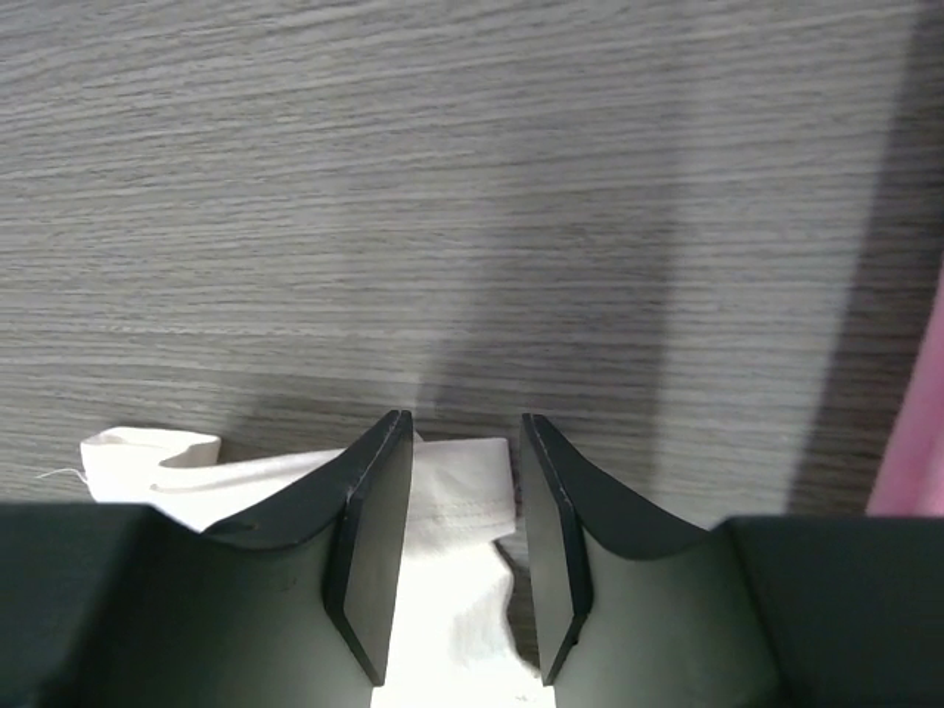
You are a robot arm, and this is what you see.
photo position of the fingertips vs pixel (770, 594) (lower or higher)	Higher.
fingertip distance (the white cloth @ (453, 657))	7.0 cm.
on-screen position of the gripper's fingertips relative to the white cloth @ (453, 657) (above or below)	Above.
